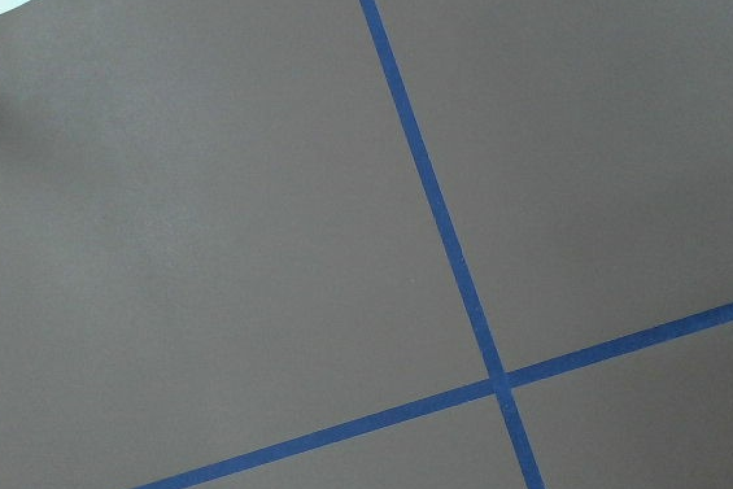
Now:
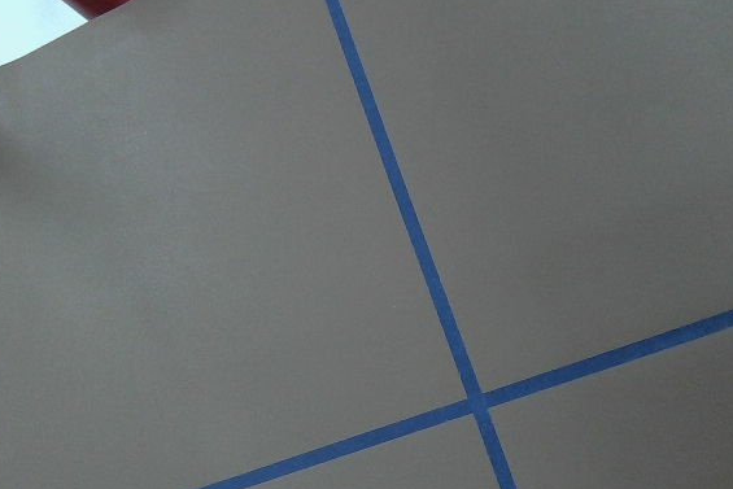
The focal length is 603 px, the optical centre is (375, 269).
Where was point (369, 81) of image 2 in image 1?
[389, 38]
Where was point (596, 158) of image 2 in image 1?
[632, 125]
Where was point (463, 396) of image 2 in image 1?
[485, 375]
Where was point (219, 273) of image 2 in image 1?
[226, 241]
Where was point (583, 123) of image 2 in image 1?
[619, 87]
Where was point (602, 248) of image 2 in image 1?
[637, 221]
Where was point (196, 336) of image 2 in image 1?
[201, 308]
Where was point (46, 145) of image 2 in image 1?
[41, 103]
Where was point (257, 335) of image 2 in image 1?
[266, 307]
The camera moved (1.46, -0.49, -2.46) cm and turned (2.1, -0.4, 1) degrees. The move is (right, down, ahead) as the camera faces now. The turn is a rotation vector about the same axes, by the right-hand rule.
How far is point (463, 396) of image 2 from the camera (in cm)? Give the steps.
Same point in image 1: (485, 375)
Lens distortion: small
Without the rotation = (485, 375) rotated by (-2.1, 0.4, -1) degrees = (492, 396)
Parallax in x = 492 − 463 = 29 px
Pixels from centre = 492 − 375 = 117 px
Depth = (focal length × move right − pixels from centre × move ahead) / parallax = (603 × 1.46 − 117 × (-2.46)) / 29 = (880.38 − (-287.82)) / 29 = 1168.2 / 29 = 40.3 cm
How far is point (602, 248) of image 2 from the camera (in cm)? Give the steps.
Same point in image 1: (637, 221)
Lens distortion: small
Without the rotation = (637, 221) rotated by (-2.1, 0.4, -1) degrees = (641, 238)
Parallax in x = 641 − 602 = 39 px
Pixels from centre = 641 − 375 = 266 px
Depth = (focal length × move right − pixels from centre × move ahead) / parallax = (603 × 1.46 − 266 × (-2.46)) / 39 = (880.38 − (-654.36)) / 39 = 1534.74 / 39 = 39.4 cm
